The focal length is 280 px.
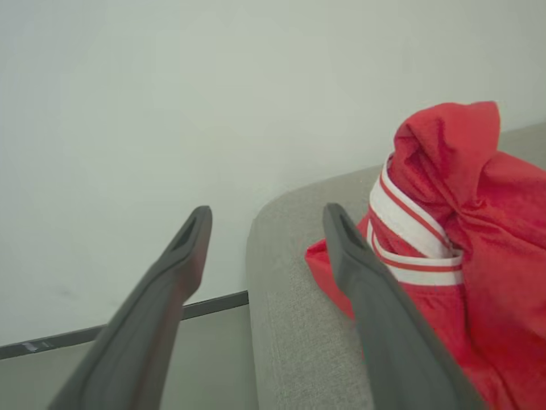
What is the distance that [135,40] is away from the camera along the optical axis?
34.8cm

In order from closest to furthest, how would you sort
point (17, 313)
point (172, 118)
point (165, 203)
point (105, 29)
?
point (105, 29) → point (172, 118) → point (165, 203) → point (17, 313)

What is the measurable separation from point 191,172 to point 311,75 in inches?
9.44

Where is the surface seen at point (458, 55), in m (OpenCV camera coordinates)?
(0.267, -0.215, 0.412)

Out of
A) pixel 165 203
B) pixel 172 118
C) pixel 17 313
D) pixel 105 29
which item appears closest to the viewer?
pixel 105 29

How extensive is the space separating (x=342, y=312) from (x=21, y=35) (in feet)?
1.622

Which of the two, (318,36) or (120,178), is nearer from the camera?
(318,36)

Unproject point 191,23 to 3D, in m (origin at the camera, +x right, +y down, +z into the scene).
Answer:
(-0.103, -0.231, 0.347)

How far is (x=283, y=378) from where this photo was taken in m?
0.225

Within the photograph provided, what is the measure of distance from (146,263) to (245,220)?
0.232m

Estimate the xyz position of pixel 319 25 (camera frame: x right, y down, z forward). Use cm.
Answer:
(6.1, -23.4, 36.9)

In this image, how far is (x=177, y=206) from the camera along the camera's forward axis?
50.1 cm

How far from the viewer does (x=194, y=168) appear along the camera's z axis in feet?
1.516

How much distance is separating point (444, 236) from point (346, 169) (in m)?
0.363

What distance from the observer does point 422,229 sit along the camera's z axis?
0.147m

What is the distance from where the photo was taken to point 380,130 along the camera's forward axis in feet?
1.521

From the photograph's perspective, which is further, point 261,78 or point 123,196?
point 123,196

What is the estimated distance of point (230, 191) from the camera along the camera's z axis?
496 mm

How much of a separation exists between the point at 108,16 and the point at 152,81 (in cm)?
8.9

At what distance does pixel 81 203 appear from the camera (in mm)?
471

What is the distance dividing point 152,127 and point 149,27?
0.436 feet

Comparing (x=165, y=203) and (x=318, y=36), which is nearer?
(x=318, y=36)

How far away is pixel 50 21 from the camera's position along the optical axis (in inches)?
12.66
